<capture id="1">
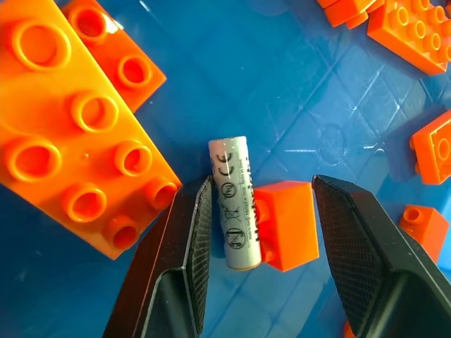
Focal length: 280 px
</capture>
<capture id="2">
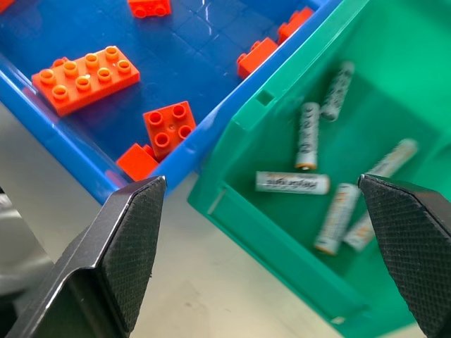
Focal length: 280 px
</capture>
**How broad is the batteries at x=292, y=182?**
0.014 m

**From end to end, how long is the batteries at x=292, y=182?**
0.052 m

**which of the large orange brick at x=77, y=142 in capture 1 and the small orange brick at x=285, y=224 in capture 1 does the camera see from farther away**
the small orange brick

